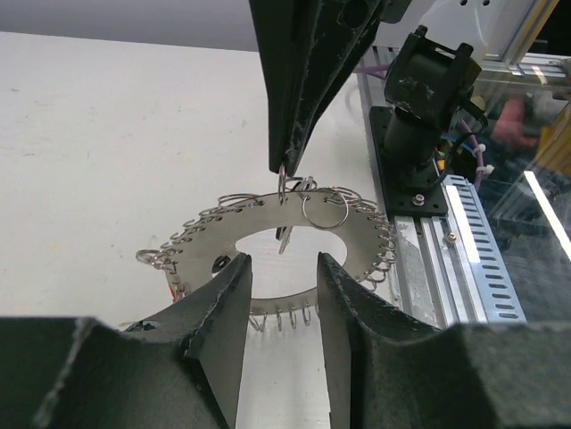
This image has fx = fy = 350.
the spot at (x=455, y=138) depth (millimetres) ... 490
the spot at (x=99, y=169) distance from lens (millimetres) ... 405
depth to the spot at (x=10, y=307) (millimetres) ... 298
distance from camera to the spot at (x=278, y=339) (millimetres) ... 298
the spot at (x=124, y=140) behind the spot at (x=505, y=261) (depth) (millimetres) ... 73
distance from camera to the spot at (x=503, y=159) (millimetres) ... 469
